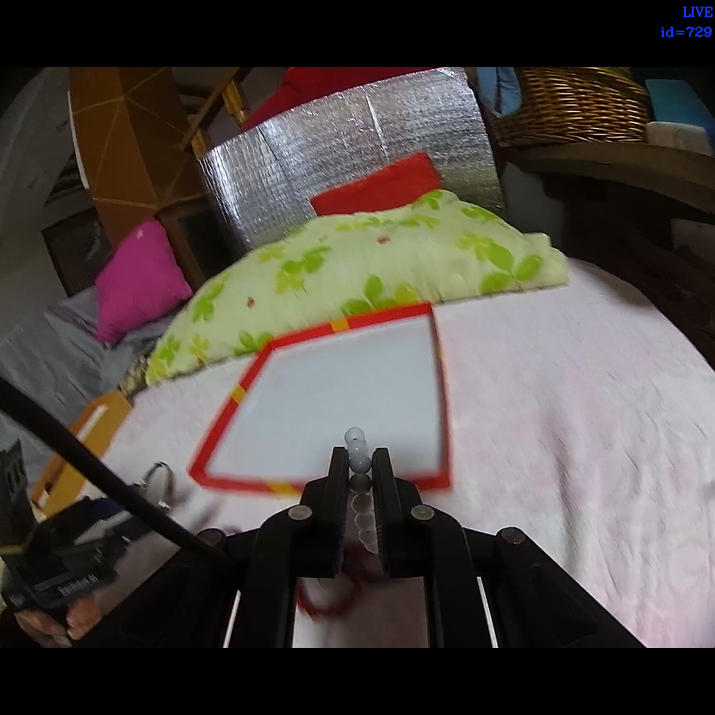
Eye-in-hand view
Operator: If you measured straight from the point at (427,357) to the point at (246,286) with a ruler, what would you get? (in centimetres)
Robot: Approx. 37.2 cm.
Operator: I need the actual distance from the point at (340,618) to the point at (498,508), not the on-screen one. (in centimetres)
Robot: Approx. 13.7 cm.
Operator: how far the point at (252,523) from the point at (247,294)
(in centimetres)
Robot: Approx. 40.8 cm.
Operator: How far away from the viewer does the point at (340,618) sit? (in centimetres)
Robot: Approx. 14.0 cm.
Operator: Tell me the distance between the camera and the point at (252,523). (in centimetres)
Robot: Approx. 22.7 cm.
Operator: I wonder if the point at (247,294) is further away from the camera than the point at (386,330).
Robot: Yes.
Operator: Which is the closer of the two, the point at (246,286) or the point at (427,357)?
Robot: The point at (427,357).
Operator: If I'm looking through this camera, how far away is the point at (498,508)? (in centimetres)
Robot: Approx. 17.5 cm.
